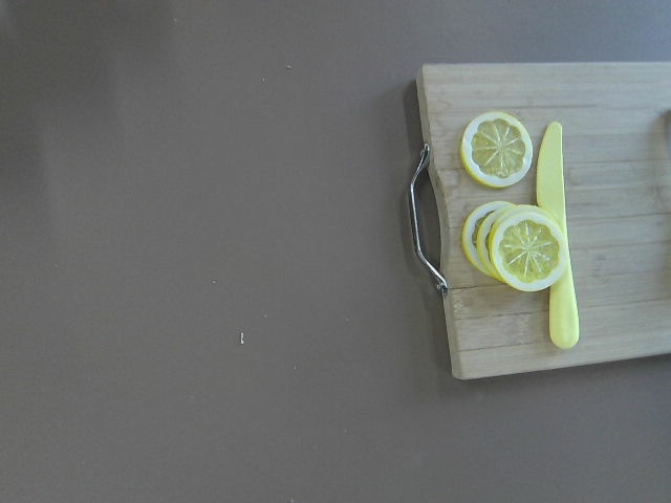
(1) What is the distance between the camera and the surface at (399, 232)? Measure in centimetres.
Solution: 37.1 cm
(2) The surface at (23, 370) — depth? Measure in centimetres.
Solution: 31.9 cm
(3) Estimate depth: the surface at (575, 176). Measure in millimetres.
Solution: 384 mm
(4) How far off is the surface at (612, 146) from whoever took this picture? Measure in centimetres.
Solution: 39.5 cm
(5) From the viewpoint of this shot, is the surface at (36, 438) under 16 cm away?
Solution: no
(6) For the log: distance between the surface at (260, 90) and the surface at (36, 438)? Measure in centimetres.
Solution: 28.6 cm
